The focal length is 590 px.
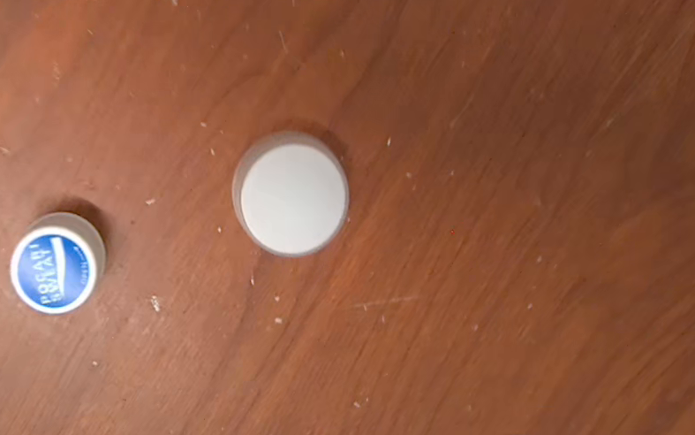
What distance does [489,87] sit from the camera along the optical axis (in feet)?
0.755

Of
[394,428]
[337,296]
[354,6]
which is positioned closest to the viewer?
[354,6]

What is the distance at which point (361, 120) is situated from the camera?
0.221 m

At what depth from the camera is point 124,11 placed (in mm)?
189

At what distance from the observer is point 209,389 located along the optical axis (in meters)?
0.232

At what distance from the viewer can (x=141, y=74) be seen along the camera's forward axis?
19.6cm

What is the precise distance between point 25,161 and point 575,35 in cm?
20.5

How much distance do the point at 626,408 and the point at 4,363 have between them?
24.8cm

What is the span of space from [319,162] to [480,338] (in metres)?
0.097

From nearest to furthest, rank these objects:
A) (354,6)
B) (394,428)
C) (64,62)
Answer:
(64,62) → (354,6) → (394,428)

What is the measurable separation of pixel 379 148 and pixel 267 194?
1.83 inches

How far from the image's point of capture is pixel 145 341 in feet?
0.723

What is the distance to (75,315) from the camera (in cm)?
21.1

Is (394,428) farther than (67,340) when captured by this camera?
Yes

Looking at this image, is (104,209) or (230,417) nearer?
(104,209)

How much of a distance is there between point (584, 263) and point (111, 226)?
183 millimetres

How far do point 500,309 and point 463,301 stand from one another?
1.6cm

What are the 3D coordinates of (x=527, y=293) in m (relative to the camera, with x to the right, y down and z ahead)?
(0.066, 0.026, 0.255)

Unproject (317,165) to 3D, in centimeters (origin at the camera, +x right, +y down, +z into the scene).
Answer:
(-1.2, -1.7, 20.9)

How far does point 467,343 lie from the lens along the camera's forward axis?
0.833 feet

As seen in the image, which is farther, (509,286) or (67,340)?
(509,286)

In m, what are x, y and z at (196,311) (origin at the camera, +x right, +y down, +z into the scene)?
(-0.059, 0.033, 0.222)

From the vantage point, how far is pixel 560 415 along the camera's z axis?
27.3cm
